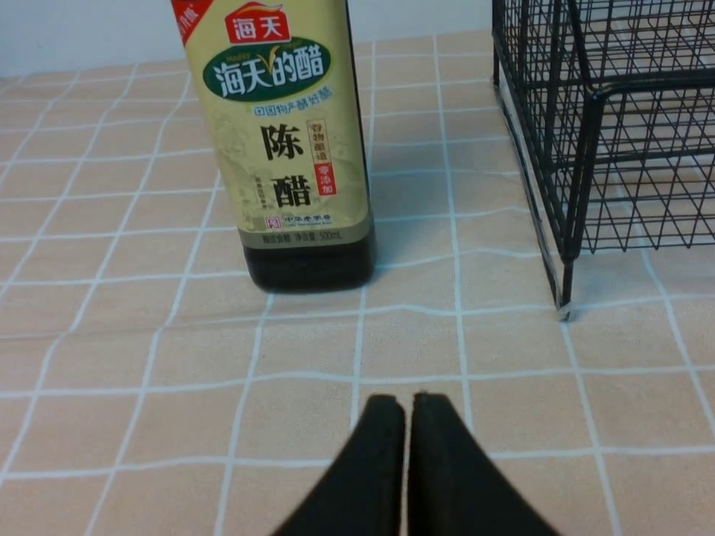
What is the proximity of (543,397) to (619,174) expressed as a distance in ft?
0.588

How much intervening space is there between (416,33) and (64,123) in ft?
0.949

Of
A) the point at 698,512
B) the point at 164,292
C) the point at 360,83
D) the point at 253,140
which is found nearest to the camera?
the point at 698,512

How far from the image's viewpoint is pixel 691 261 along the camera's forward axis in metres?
0.333

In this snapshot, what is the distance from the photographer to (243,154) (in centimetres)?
29.4

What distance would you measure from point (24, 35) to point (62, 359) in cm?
36.9

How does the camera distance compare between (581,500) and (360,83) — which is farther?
(360,83)

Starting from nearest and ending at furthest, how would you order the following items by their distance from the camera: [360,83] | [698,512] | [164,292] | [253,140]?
[698,512]
[253,140]
[164,292]
[360,83]

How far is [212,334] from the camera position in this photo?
330mm

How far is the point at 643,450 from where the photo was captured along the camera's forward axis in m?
0.257

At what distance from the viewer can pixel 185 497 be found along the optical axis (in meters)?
0.264

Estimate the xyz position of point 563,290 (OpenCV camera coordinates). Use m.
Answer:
(0.094, 0.010, 0.304)

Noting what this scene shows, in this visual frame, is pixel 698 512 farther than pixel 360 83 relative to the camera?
No

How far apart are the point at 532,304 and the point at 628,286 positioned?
4.9cm

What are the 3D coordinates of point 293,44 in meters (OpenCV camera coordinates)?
(-0.024, -0.085, 0.260)

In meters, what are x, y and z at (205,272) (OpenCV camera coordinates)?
(-0.082, 0.003, 0.371)

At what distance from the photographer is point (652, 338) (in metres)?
0.298

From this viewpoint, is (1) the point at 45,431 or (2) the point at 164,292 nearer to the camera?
(1) the point at 45,431

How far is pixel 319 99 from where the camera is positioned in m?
0.277

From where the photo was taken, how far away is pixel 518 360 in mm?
297

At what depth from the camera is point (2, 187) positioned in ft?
1.509

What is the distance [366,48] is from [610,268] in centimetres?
31.6
